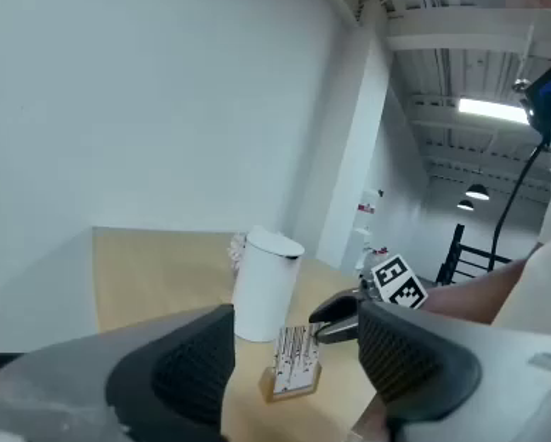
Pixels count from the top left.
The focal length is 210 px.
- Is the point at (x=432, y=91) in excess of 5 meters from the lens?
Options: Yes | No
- No
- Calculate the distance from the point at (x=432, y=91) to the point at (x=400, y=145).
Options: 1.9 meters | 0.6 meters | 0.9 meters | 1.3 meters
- 0.9 meters
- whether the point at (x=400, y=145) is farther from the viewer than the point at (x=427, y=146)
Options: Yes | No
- No
